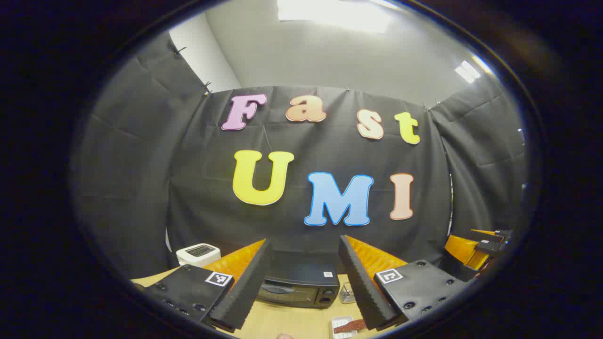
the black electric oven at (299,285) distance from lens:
35 centimetres.
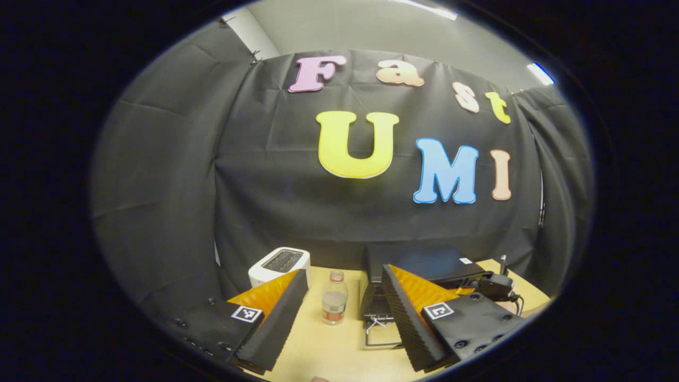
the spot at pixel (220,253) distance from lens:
75 centimetres.
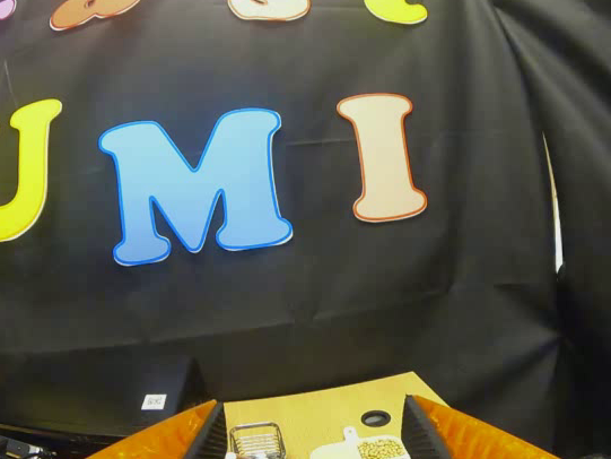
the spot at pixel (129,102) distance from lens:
60 centimetres.
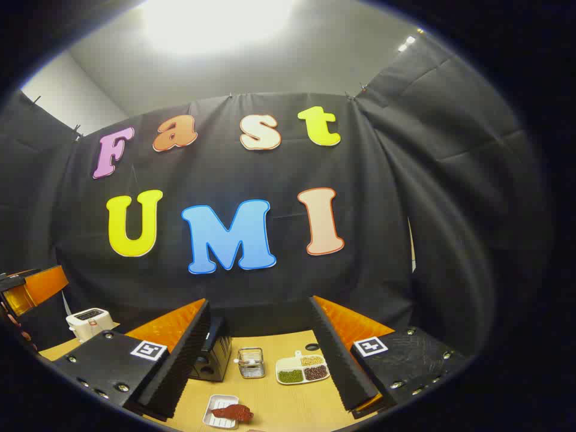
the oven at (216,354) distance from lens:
36 centimetres.
